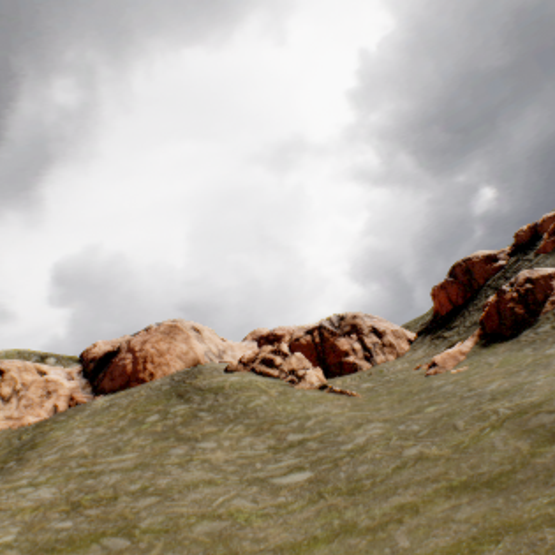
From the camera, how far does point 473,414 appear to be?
19906 millimetres

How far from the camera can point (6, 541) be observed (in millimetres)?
18000

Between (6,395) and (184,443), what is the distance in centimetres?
2877

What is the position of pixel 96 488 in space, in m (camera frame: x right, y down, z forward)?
(-6.74, 7.76, 22.03)

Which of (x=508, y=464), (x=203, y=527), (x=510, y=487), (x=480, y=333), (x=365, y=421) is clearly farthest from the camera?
(x=480, y=333)

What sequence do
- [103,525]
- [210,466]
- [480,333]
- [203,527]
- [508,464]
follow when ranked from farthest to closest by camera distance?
[480,333], [210,466], [103,525], [203,527], [508,464]

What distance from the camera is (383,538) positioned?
13.2 meters

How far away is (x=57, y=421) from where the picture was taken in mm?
38374

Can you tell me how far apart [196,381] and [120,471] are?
13.5 meters

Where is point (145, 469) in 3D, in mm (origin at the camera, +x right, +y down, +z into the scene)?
(-5233, 7519, 23427)

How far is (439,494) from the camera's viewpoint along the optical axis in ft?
47.9

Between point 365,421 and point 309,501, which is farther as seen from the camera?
point 365,421

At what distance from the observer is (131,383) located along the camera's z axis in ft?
149

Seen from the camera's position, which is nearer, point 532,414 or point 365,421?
point 532,414

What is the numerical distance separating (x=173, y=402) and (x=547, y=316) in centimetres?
2109

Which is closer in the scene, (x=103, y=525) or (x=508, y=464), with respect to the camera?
(x=508, y=464)

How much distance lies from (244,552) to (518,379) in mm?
13224

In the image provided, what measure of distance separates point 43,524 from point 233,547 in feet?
25.2

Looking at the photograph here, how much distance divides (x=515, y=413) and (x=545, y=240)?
947 inches

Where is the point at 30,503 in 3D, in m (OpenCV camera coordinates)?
(-8.95, 8.08, 21.60)

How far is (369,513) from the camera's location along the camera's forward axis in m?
15.0

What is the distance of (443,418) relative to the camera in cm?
2106

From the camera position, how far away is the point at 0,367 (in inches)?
2004
